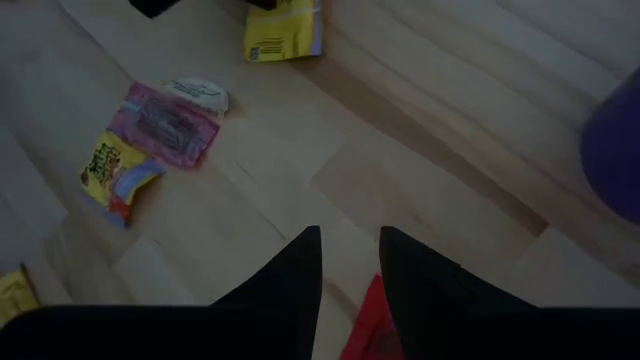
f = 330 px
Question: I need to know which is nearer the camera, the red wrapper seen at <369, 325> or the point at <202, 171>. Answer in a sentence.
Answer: Out of the red wrapper seen at <369, 325> and the point at <202, 171>, closest to the camera is the red wrapper seen at <369, 325>.

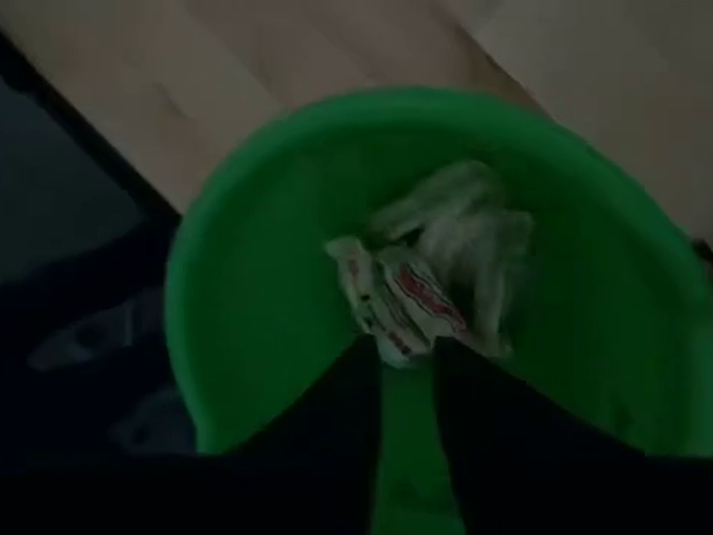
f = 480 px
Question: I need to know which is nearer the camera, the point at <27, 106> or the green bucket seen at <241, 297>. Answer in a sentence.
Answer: Out of the point at <27, 106> and the green bucket seen at <241, 297>, closest to the camera is the green bucket seen at <241, 297>.

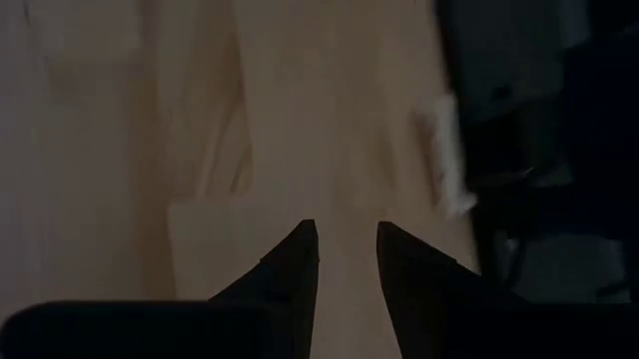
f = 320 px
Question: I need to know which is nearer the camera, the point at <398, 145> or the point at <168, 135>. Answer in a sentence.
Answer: Out of the point at <398, 145> and the point at <168, 135>, closest to the camera is the point at <168, 135>.

